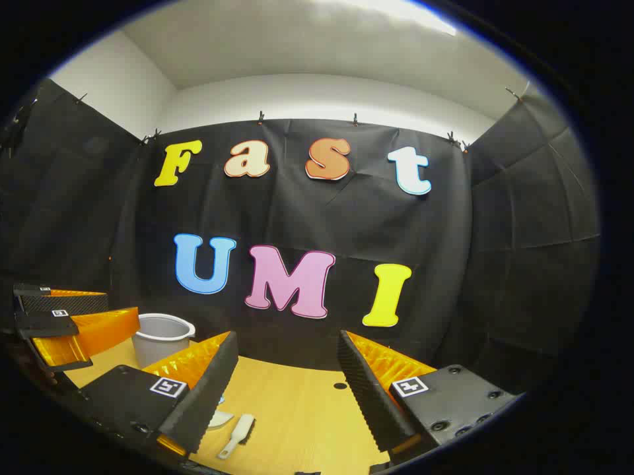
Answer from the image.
The z-distance from the camera to the surface at (193, 170) is 4.6 feet.
The z-distance from the camera to the surface at (409, 114) is 4.9 feet.
The z-distance from the camera to the surface at (271, 269) is 4.1 feet.
The z-distance from the camera to the surface at (314, 126) is 4.7 feet.
